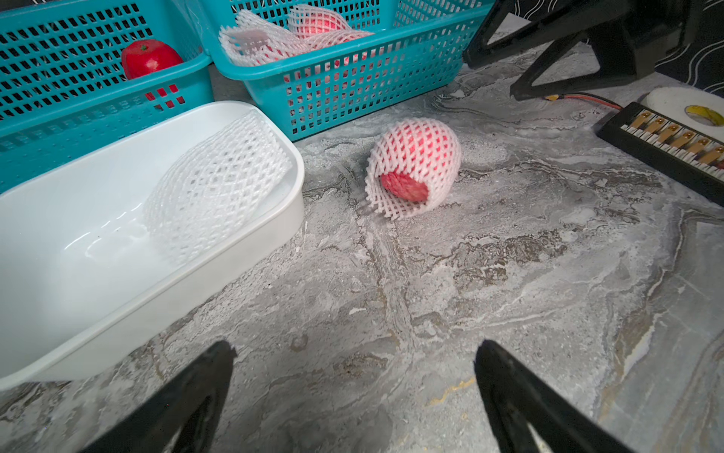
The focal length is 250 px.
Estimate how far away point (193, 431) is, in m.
0.08
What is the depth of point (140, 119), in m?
0.24
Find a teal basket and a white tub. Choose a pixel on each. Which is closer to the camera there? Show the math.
Teal basket: at (71, 106), depth ≈ 19.8 cm
White tub: at (91, 293), depth ≈ 22.3 cm
Depths: 19.8 < 22.3
Closer to the camera: teal basket
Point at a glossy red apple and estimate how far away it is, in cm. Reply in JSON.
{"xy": [149, 55], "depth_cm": 31.9}
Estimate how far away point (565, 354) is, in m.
0.19
